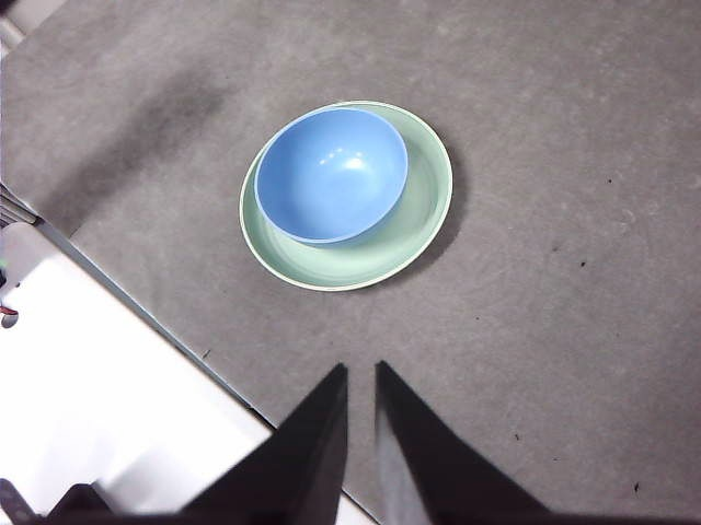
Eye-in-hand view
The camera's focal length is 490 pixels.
Find the depth of the plate. I need it in centimeters.
Roughly 44.5 cm.

